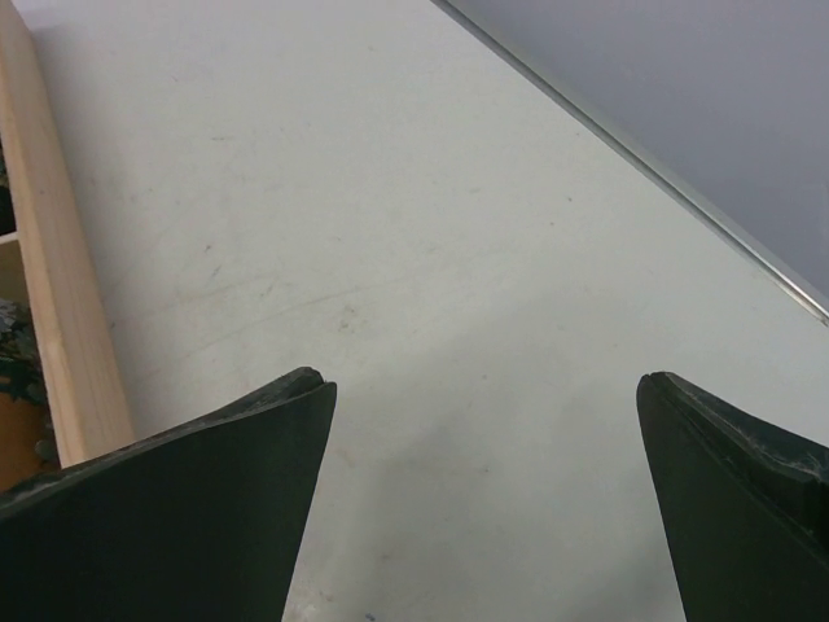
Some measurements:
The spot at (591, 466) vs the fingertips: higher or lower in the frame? Lower
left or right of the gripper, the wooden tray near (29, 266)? Left
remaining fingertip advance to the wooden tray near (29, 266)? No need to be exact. 5 cm
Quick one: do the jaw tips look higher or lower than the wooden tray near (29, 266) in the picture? Lower
